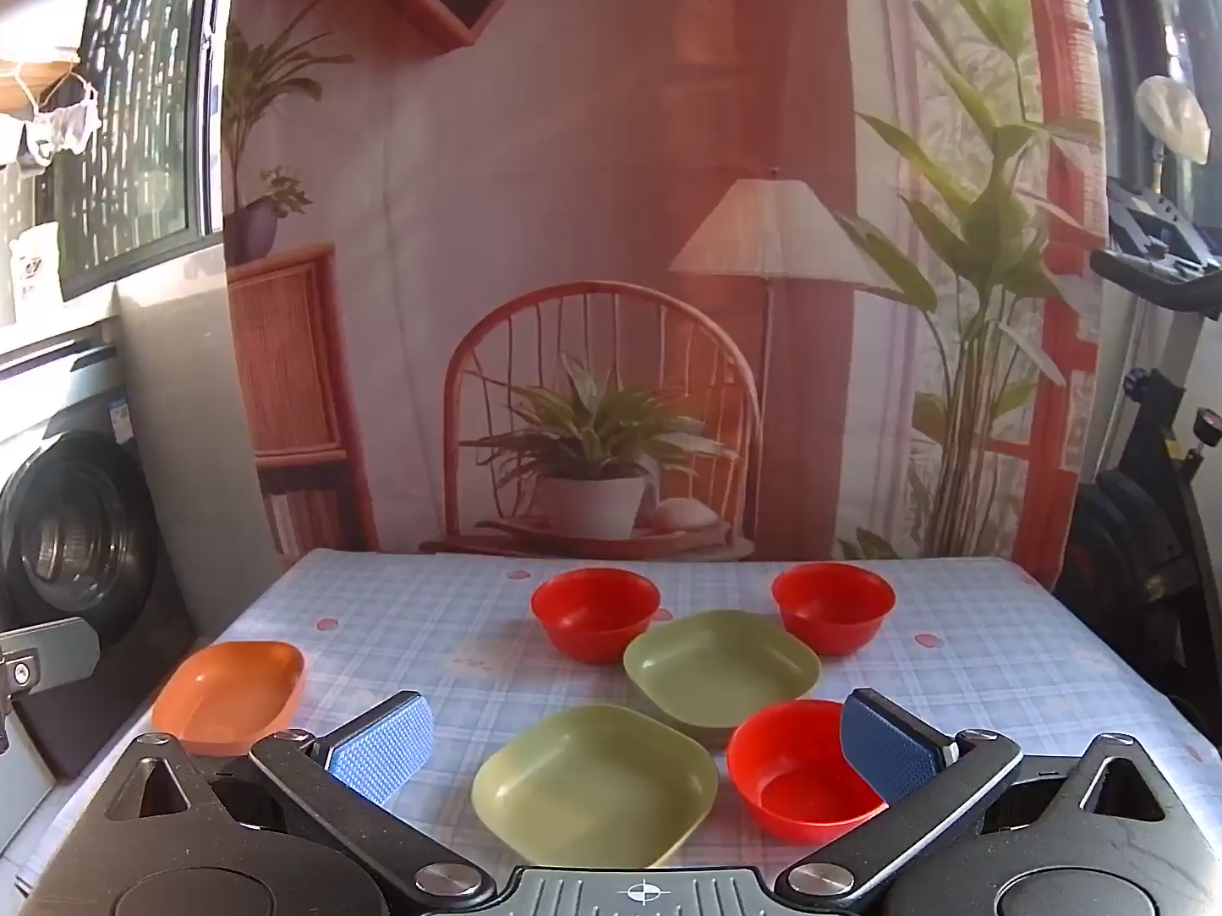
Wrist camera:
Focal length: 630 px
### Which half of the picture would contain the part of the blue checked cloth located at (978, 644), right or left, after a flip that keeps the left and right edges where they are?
Right.

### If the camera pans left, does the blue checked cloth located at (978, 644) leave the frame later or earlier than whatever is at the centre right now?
Earlier.

